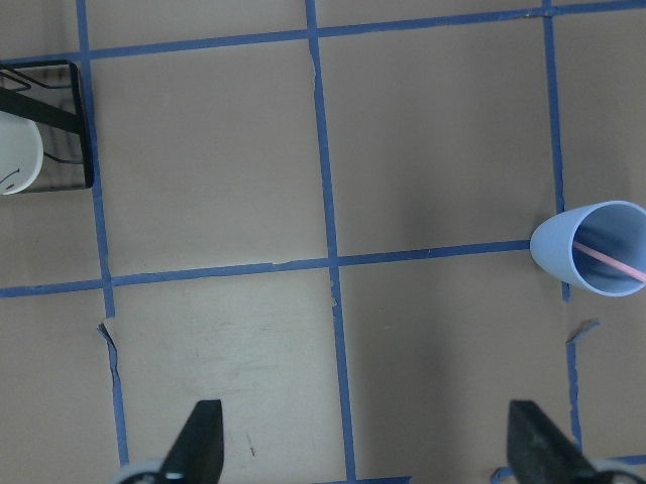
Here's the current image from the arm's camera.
* **closest between the spot at (541,454) and the spot at (92,435):** The spot at (541,454).
* **spatial distance the spot at (541,454) to the spot at (134,38):** 51.7 centimeters.
* **estimated depth of the spot at (134,38):** 48.4 centimeters.
* **estimated 3D distance, the spot at (625,358) to the spot at (605,264):** 11.7 centimeters.
* **distance from camera to the spot at (500,208):** 48.4 centimeters.
